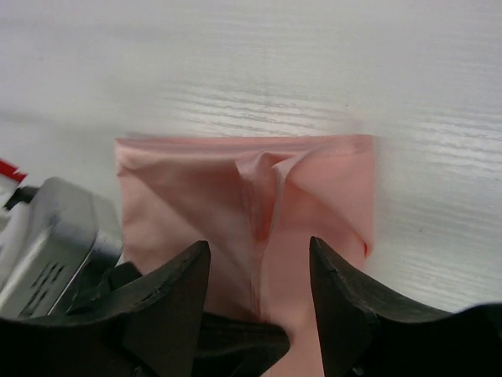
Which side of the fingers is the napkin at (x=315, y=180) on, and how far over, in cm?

right: 3.2 cm

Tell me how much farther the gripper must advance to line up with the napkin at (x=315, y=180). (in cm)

5.7 cm

